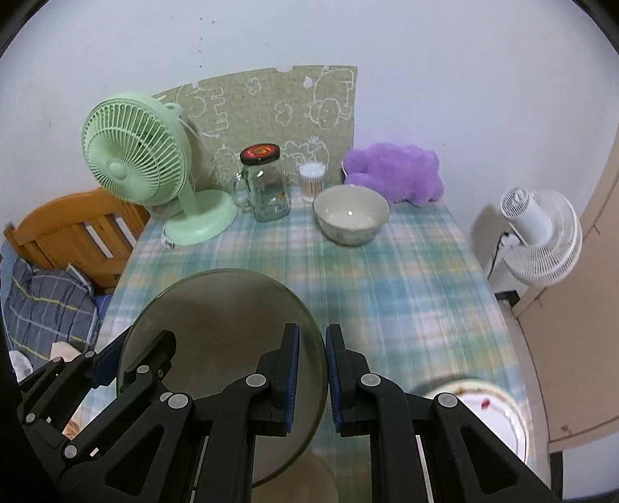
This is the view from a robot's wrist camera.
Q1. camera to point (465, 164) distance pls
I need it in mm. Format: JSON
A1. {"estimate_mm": 530}

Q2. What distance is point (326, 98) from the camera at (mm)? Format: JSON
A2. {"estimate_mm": 433}

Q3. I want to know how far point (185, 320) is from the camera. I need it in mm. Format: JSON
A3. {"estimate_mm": 138}

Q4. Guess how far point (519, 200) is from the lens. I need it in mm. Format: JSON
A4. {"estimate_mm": 433}

